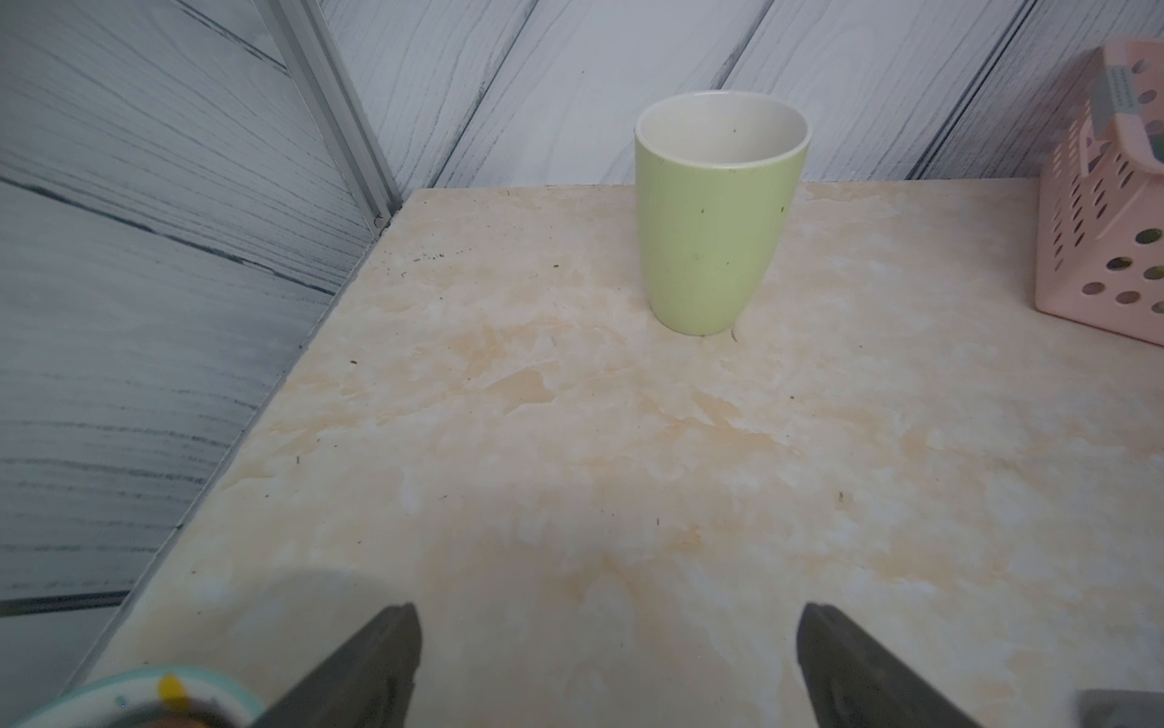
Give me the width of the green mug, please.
6.8 centimeters
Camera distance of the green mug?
21.5 centimeters
